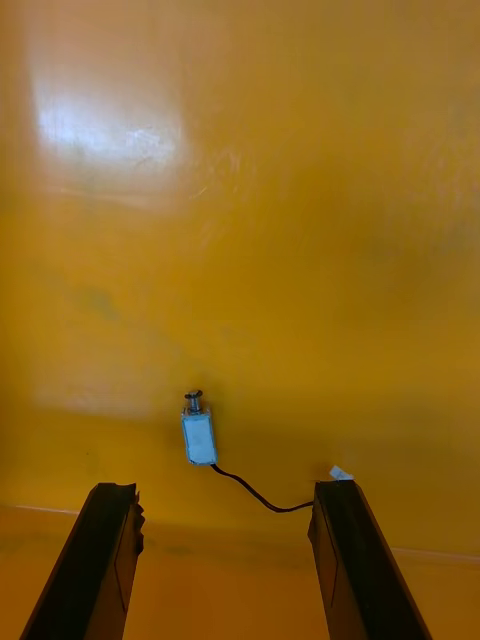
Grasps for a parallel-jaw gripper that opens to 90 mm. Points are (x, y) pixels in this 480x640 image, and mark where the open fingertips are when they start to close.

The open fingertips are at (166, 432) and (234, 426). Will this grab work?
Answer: Yes

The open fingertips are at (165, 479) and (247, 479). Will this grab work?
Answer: No

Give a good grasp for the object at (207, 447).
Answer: [[158, 425], [243, 420]]

